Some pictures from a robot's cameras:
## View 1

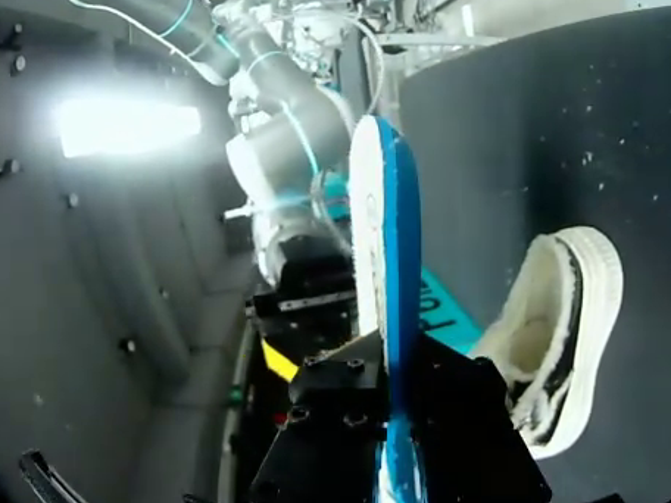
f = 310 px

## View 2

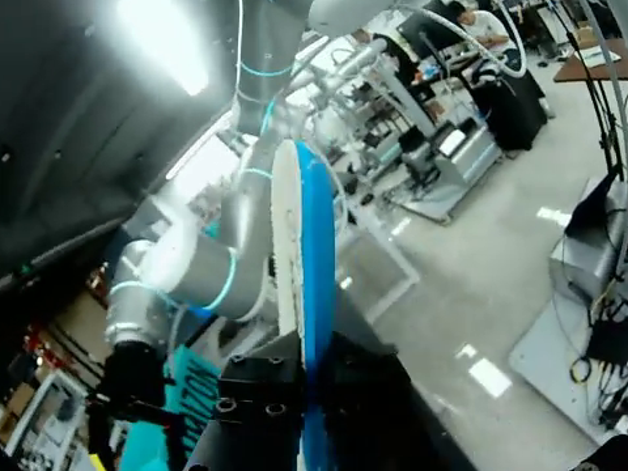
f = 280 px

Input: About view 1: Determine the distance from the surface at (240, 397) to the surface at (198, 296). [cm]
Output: 151cm
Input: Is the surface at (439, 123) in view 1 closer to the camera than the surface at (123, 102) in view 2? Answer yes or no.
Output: Yes
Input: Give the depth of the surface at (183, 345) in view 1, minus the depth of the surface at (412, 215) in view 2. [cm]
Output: 132cm
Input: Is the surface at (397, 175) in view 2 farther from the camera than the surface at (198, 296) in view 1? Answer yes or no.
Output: No
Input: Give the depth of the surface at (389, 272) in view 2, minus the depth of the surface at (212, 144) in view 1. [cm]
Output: -284cm
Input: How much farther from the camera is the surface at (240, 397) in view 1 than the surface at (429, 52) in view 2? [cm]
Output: 161cm
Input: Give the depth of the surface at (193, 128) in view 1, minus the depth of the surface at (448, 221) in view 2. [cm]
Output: 147cm
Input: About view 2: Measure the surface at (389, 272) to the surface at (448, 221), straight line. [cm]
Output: 51cm
